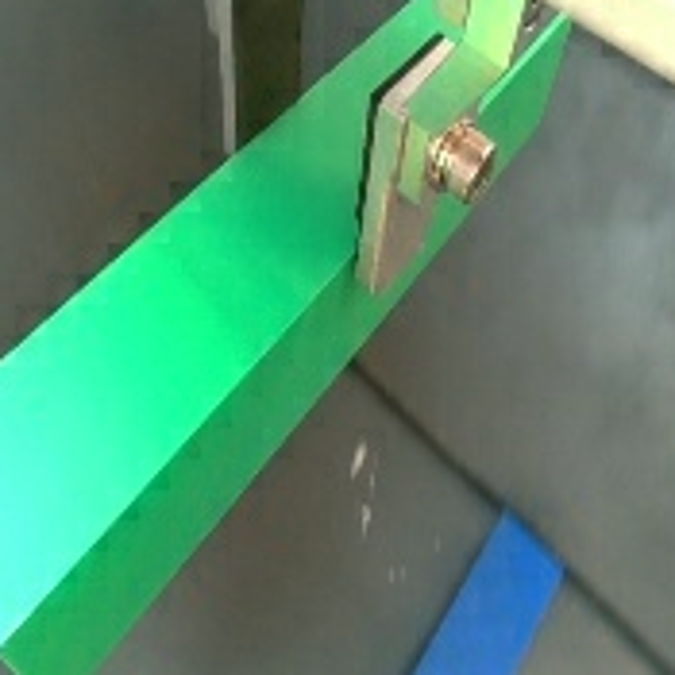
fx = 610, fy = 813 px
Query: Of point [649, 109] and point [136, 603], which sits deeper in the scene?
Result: point [649, 109]
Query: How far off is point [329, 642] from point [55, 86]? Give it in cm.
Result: 28.5
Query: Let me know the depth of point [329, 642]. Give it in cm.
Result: 34.0
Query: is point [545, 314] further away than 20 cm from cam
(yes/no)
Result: yes
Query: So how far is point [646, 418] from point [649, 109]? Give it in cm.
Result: 12.6
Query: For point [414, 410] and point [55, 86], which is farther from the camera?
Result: point [414, 410]
